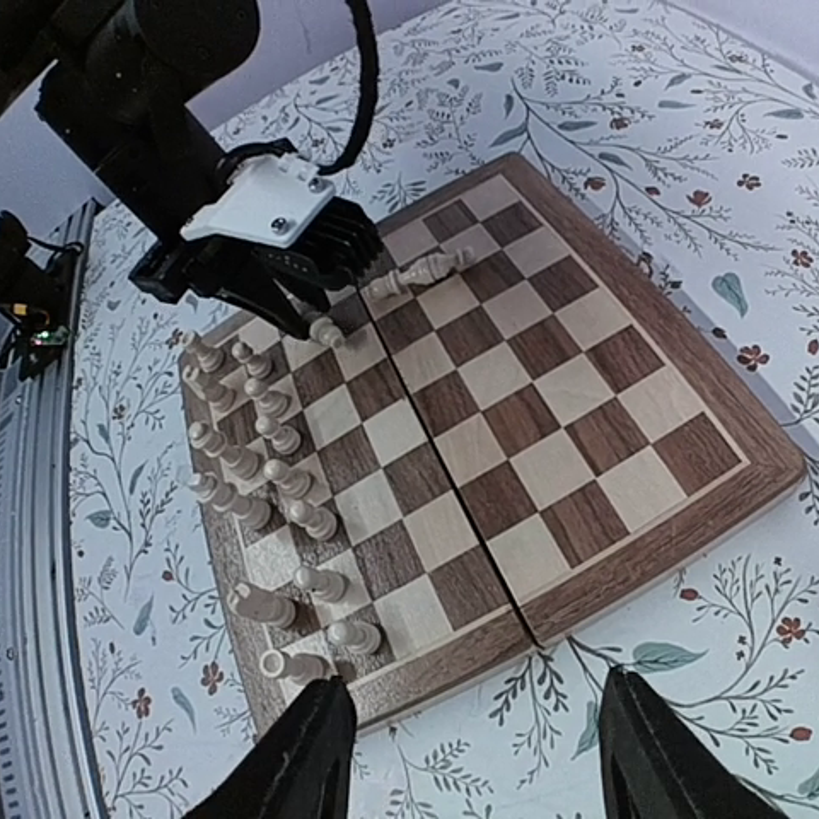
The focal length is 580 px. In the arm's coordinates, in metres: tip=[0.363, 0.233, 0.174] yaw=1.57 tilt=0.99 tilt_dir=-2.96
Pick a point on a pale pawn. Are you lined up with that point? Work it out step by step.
Pale pawn: pixel (294, 482)
Spot straight below the gripper: (574, 703)
Error right in the image ~ -0.133 m
Error up in the image ~ 0.115 m
Image right, in the arm's axes = (cos(yaw), sin(yaw)) = (cos(1.57), sin(1.57)) = (0.001, 1.000)
Image up, in the arm's axes = (-sin(yaw), cos(yaw)) = (-1.000, 0.001)
Move = error right * image right + error up * image up = -0.133 * (0.001, 1.000) + 0.115 * (-1.000, 0.001) = (-0.115, -0.133) m
New position = tip + move = (0.363, 0.233) + (-0.115, -0.133) = (0.248, 0.100) m
Distance to move = sqrt((-0.115)**2 + (-0.133)**2) = 0.176 m
Lined up (within 0.02 m)? 0.176 >= 0.02, so no
